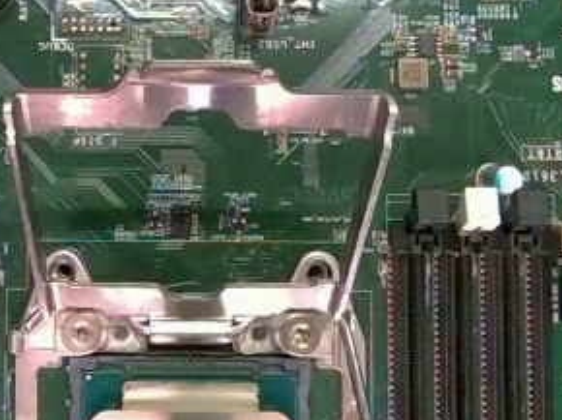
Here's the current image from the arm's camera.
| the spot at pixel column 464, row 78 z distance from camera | 17.8 cm. |
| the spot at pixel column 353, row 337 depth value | 17.1 cm. |
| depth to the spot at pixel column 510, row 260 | 17.2 cm. |
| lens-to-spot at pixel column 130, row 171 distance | 16.7 cm. |
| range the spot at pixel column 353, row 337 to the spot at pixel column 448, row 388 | 2.2 cm. |
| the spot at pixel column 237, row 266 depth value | 17.0 cm. |
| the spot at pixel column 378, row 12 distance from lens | 17.5 cm. |
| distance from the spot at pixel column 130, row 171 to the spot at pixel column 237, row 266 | 3.1 cm. |
